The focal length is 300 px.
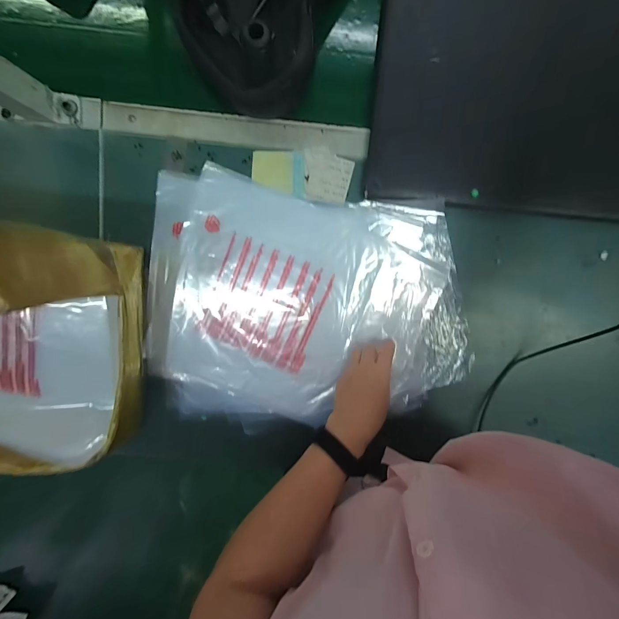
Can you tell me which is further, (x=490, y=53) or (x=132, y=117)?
(x=132, y=117)

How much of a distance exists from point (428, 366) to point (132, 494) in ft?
5.331

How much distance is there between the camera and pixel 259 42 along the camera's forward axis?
32.6cm

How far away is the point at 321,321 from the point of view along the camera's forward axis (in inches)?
18.26

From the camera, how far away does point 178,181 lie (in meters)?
0.435

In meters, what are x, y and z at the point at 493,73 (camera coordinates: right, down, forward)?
(0.239, -0.308, 0.385)

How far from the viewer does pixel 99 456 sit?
39.6cm

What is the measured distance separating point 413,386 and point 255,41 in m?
0.491

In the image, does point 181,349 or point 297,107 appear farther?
point 181,349

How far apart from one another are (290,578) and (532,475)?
0.248 meters

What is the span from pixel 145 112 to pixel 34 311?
0.345 m

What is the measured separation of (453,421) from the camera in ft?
1.549

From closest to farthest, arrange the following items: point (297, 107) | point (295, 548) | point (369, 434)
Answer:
point (295, 548)
point (369, 434)
point (297, 107)

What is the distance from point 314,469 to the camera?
13.55 inches

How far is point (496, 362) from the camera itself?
47.1 centimetres

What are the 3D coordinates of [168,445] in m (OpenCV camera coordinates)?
(-0.655, 0.635, 1.380)

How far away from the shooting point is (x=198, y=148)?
0.430 m

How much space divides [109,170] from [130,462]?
150.3 cm

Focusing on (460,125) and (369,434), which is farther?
(460,125)

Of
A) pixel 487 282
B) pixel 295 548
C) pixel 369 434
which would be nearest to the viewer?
pixel 295 548

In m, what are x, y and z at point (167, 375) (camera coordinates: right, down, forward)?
(-0.229, 0.107, 0.478)

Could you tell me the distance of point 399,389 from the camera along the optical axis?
0.466 metres

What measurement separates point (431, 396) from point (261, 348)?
28.6 centimetres
